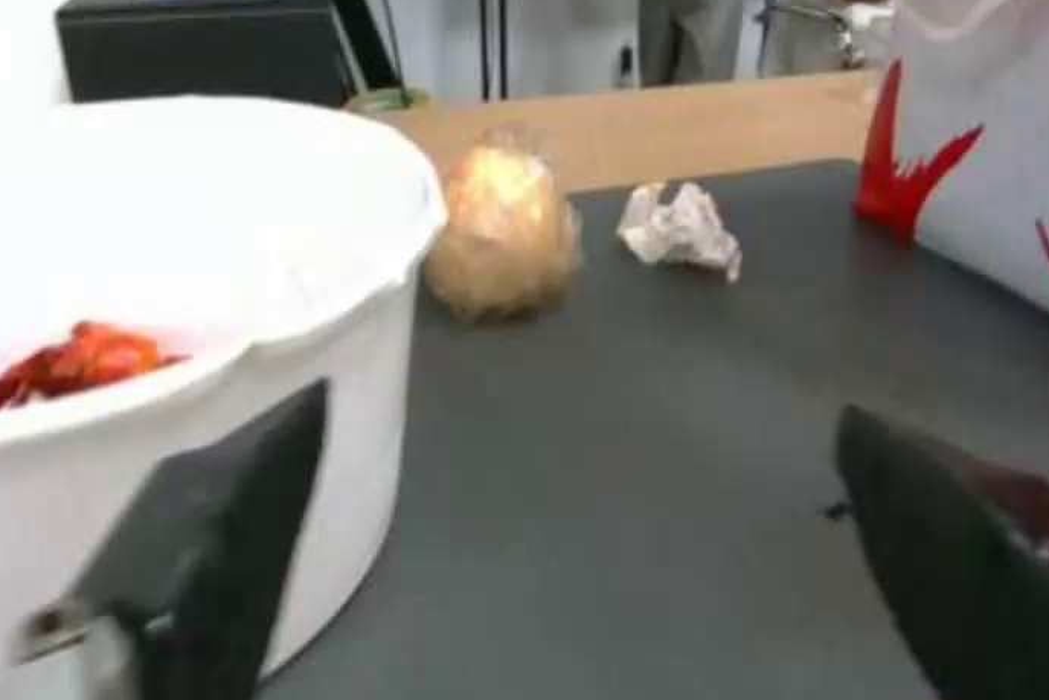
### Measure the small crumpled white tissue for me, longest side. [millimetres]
71 millimeters

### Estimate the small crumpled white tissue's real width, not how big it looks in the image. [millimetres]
49 millimeters

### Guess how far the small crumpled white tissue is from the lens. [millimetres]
432 millimeters

